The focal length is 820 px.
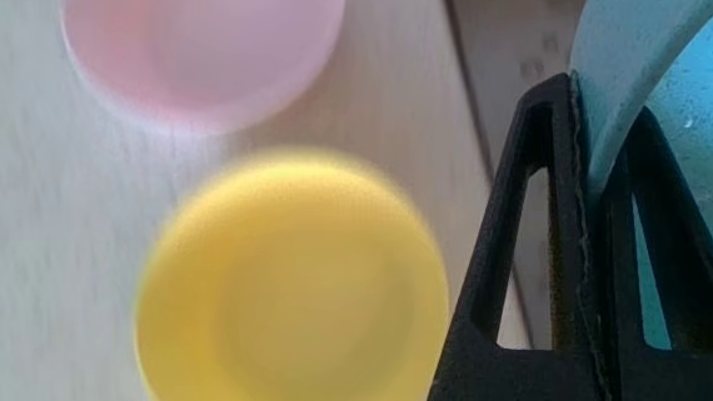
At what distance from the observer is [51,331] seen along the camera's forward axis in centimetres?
37.9

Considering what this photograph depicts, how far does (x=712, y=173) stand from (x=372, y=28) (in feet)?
0.826

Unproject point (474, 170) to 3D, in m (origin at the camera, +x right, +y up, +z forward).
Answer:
(0.056, 0.014, 0.377)

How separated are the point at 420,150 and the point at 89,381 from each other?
0.173 meters

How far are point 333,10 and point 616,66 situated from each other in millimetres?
270

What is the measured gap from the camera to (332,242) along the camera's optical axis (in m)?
0.372

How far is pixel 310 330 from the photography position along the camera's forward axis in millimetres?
377

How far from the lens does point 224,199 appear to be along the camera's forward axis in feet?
1.213

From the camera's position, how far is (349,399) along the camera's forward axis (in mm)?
354

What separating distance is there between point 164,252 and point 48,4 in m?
0.142

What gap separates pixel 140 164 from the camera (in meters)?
0.390

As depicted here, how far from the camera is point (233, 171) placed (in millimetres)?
385

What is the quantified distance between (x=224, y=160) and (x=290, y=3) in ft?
0.263

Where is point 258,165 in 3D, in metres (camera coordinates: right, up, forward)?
(-0.041, 0.016, 0.361)

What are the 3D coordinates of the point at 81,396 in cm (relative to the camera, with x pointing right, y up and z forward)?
(-11.3, -8.2, 37.2)

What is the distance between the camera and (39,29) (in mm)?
409

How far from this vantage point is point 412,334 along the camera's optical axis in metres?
0.354

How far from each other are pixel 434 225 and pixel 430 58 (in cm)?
8.1
